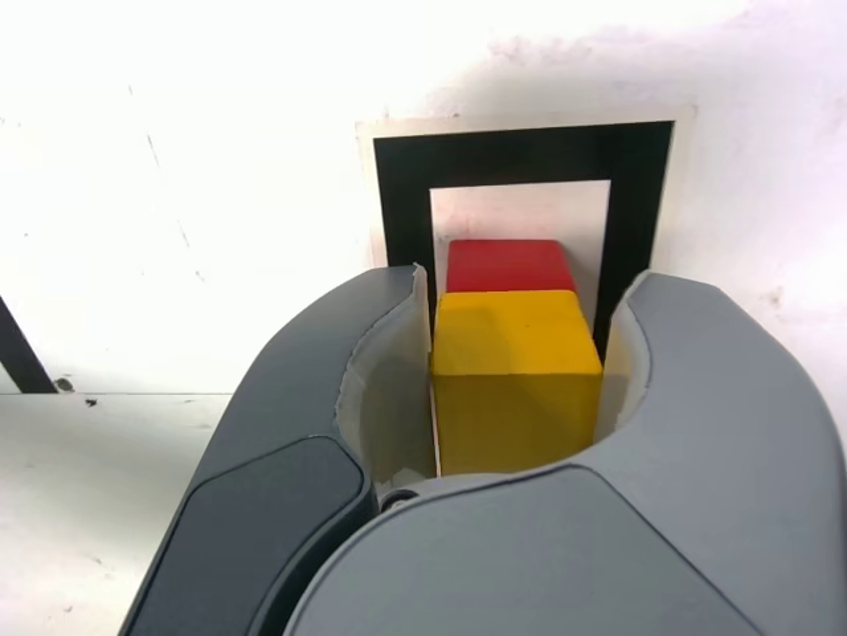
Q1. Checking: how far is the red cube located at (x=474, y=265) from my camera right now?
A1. 170 millimeters.

